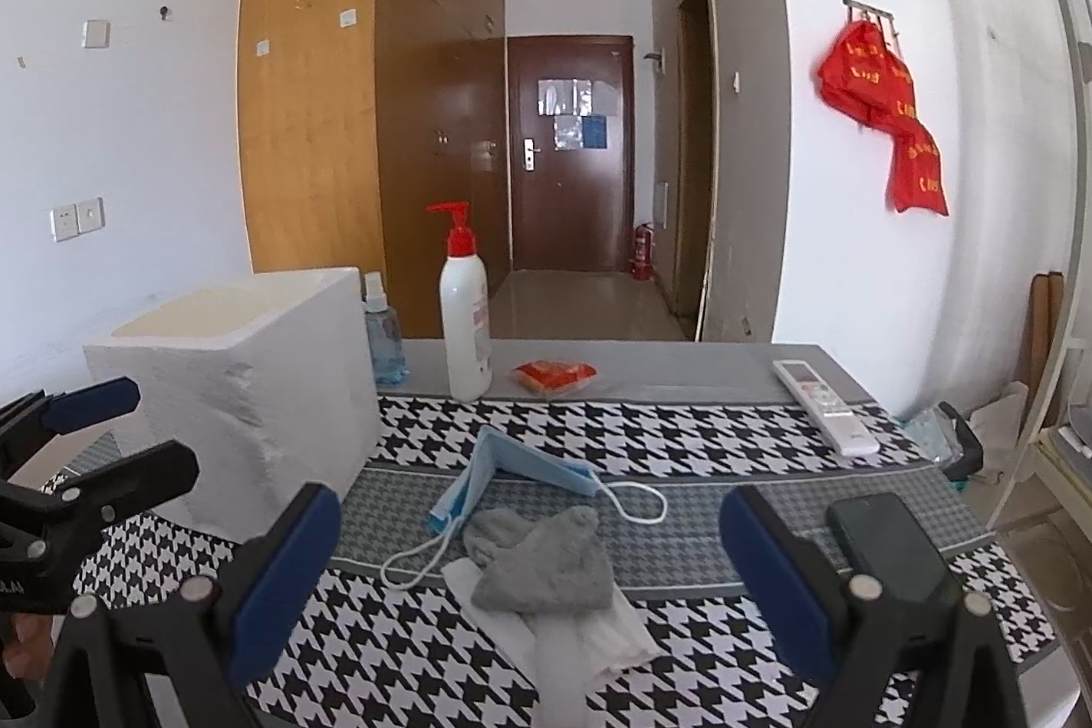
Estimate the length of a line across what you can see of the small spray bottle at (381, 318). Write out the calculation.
True span ≈ 12.9 cm
Opposite edges: (373, 272), (393, 385)
Span in pixels = √((393 - 373)² + (385 - 272)²) = 115 px
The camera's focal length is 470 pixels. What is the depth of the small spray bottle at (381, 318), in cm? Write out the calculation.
Depth = focal length · true span / span in pixels = 470 · 12.9 / 115 = 52.7 cm
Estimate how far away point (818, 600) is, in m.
0.062
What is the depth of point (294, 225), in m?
1.482
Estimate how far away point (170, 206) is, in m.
1.095
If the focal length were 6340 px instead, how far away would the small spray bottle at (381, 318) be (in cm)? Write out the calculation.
Depth = focal length · true span / span in pixels = 6340 · 12.9 / 115 = 711.2 cm
